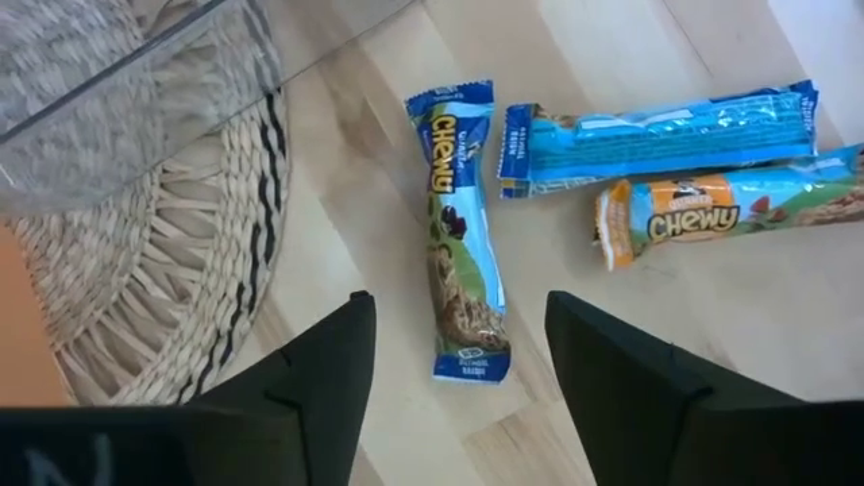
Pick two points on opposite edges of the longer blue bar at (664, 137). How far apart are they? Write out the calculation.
Actual size ≈ 12.9 cm
Opposite edges: (502, 153), (815, 124)
Size in the image = √((815 - 502)² + (153 - 124)²) = 314 px
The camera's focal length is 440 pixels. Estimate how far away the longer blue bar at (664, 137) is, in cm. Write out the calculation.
Distance = focal length × actual size / size in the image = 440 × 12.9 / 314 = 18.1 cm
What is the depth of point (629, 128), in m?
0.178
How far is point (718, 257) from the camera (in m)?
0.199
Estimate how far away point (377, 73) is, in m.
0.204
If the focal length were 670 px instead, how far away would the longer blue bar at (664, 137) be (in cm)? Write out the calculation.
Distance = focal length × actual size / size in the image = 670 × 12.9 / 314 = 27.5 cm
